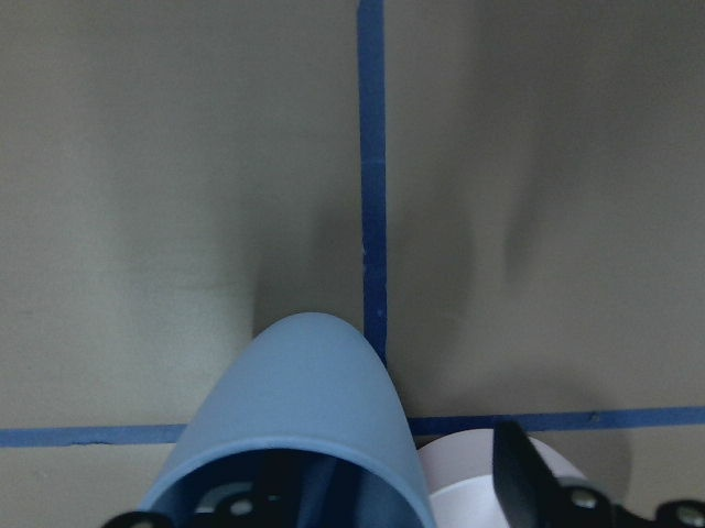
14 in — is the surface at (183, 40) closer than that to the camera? Yep.
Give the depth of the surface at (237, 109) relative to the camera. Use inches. Approx. 7.6 in.
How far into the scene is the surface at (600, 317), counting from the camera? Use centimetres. Approx. 22.2 cm.
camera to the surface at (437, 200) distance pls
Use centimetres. Approx. 20.6 cm.
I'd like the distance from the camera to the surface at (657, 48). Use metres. Approx. 0.190 m.
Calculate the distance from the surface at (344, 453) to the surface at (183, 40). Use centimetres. Approx. 15.6 cm.
